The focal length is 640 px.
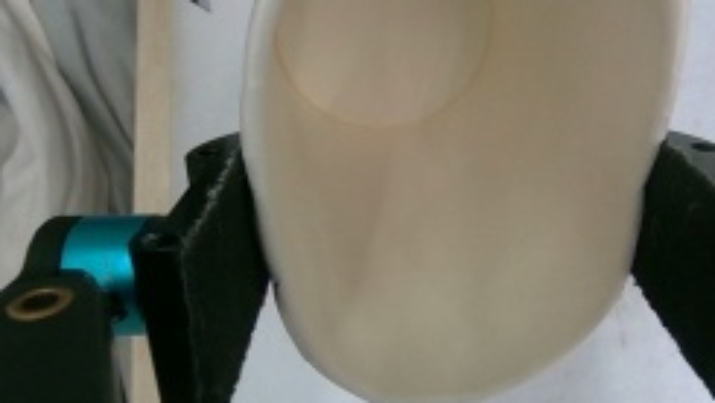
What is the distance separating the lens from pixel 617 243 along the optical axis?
0.106 metres

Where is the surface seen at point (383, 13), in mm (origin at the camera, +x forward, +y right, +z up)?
(146, 6, 43)

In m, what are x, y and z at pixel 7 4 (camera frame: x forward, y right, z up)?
(0.337, -0.179, 0.101)

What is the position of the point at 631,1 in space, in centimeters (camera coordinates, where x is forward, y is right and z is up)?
(9.6, 4.3, 3.1)

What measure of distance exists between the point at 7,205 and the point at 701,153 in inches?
11.47

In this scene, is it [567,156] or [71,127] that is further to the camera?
[71,127]

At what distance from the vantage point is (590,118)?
11.2cm

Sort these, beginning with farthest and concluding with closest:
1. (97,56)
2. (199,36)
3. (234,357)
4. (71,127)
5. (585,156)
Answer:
(97,56), (71,127), (199,36), (585,156), (234,357)

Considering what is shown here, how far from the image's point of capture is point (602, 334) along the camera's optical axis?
0.231 metres

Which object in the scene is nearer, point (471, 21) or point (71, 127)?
point (471, 21)

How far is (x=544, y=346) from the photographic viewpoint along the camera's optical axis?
10.7 centimetres

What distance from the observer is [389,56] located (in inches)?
6.01

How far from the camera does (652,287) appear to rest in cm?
10.0

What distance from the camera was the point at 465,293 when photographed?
0.117m

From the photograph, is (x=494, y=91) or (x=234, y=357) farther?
(x=494, y=91)

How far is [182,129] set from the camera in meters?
0.251

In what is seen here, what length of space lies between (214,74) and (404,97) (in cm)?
12.2

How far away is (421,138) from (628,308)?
12.9 cm

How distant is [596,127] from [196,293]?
2.94 inches

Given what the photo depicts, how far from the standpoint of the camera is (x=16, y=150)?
1.001ft

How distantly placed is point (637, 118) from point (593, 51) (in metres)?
0.015

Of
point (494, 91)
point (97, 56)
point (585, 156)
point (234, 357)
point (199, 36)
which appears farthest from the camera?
point (97, 56)

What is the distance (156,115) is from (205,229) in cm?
18.6
